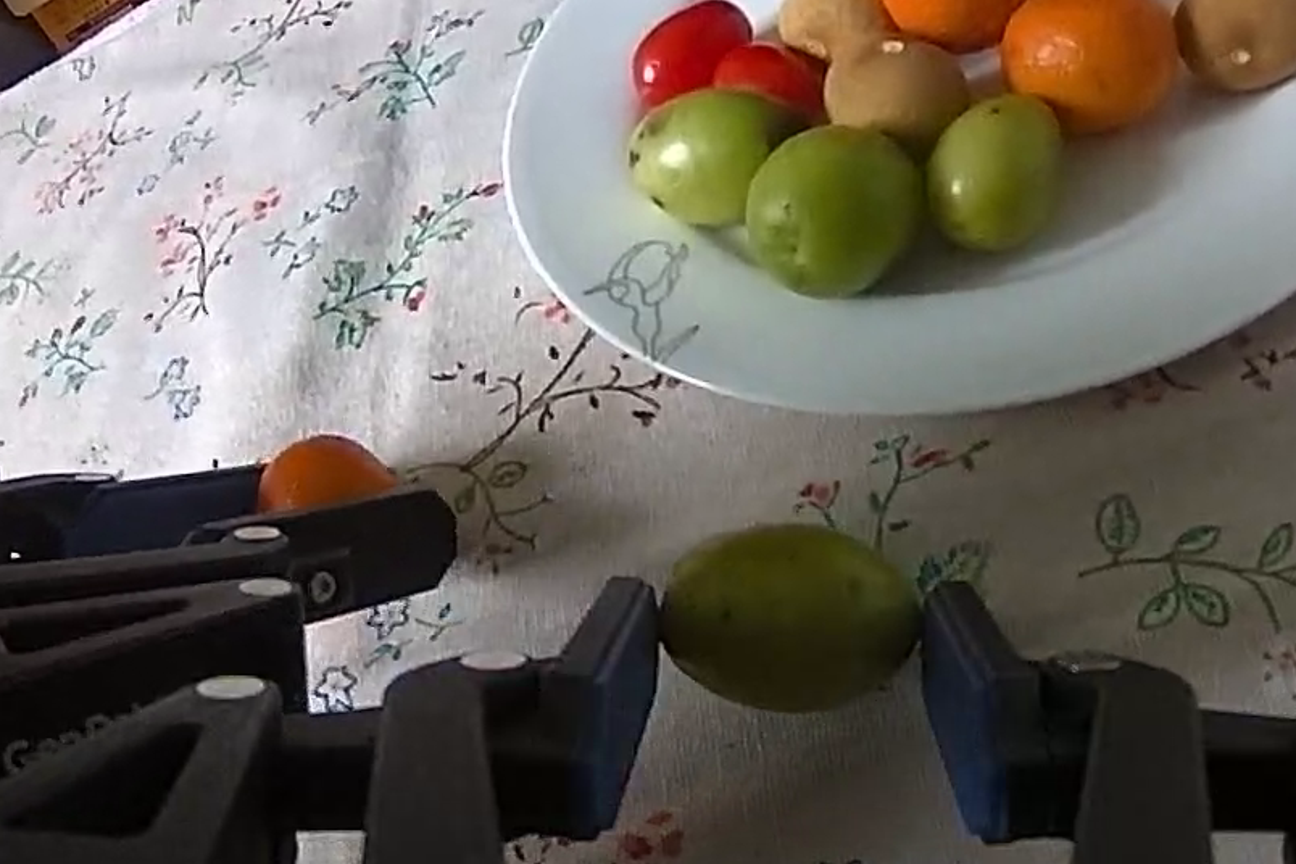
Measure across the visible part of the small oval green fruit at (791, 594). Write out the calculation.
True span ~ 2.3 cm
Opposite edges: (791, 523), (791, 713)
Apparent span = 713 - 523 = 190 px
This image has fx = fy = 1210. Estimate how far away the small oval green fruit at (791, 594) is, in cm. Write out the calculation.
Distance from the camera = focal length * true span / apparent span = 1210 * 2.3 / 190 = 14.6 cm
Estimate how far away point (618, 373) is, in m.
0.237
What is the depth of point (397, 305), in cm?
27.0
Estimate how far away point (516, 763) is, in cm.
9.5
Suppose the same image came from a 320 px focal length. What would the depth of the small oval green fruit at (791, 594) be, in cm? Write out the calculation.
Distance from the camera = focal length * true span / apparent span = 320 * 2.3 / 190 = 3.9 cm
